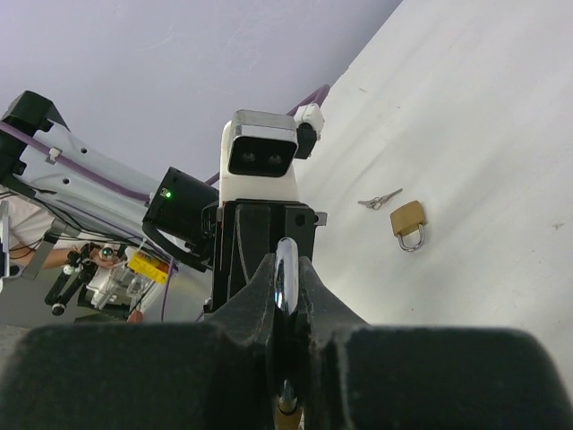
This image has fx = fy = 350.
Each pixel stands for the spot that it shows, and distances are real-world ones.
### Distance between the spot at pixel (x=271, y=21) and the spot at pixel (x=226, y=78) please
149 millimeters.

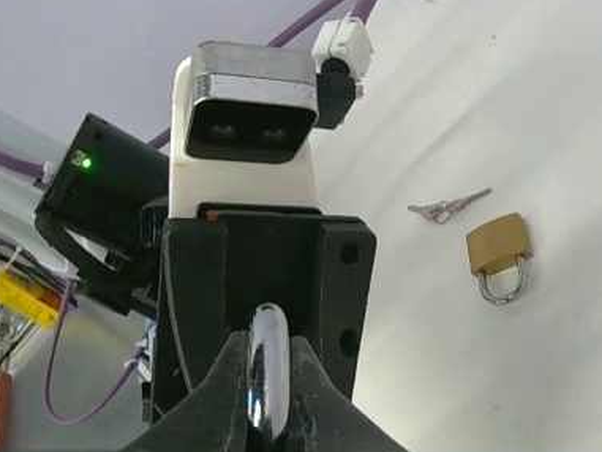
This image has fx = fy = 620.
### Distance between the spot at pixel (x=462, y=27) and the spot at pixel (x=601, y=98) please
190 millimeters.

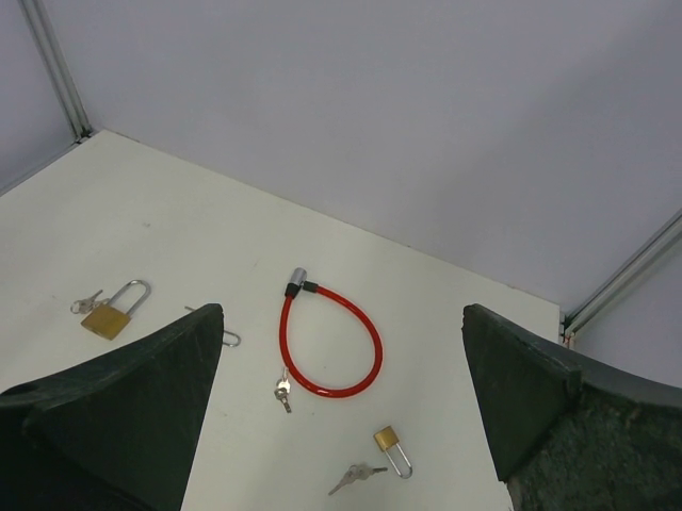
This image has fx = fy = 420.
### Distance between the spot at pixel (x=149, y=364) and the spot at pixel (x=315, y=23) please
655 millimeters.

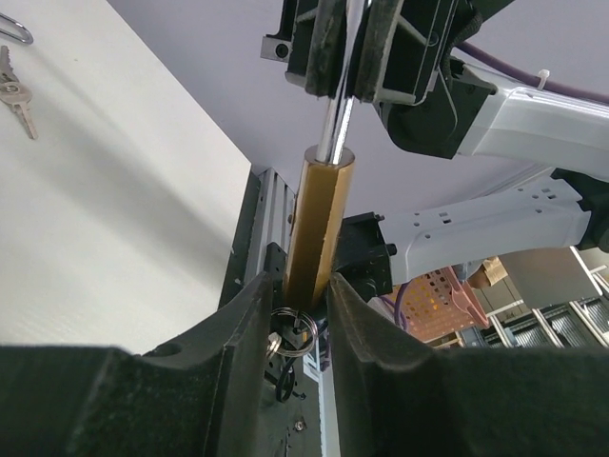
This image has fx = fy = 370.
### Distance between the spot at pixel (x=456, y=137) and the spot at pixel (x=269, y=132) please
417 millimeters.

